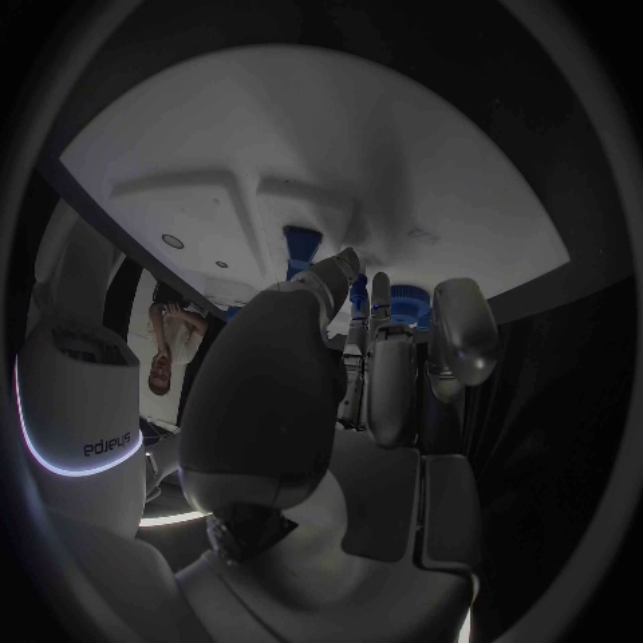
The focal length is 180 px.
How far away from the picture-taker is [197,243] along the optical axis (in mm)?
129

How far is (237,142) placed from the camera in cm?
6.5

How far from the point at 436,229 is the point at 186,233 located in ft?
0.597

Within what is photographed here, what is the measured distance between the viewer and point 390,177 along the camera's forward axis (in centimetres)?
7.5

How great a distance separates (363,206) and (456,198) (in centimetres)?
5.2

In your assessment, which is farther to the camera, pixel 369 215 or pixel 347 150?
pixel 369 215

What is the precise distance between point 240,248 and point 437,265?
6.25 inches

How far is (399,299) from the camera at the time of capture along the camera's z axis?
0.168m

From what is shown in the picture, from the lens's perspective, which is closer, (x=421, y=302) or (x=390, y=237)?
(x=390, y=237)

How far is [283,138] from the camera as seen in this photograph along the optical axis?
0.210 ft

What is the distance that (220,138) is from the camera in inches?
2.44

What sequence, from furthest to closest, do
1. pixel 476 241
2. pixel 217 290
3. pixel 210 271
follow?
pixel 217 290
pixel 210 271
pixel 476 241

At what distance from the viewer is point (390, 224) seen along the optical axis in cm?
10.3

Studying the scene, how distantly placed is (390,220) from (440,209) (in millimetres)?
30

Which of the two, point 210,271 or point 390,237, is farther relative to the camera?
point 210,271

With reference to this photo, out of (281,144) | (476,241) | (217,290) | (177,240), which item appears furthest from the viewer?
(217,290)

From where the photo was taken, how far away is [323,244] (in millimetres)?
117

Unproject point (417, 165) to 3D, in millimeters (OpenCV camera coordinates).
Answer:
(42, -57, 65)

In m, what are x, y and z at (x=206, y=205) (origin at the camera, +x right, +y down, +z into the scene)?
(-0.072, -0.057, 0.090)

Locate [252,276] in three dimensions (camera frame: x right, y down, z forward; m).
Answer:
(-0.076, -0.039, 0.182)

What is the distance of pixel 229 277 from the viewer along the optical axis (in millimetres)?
222

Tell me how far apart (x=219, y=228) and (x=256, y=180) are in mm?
46
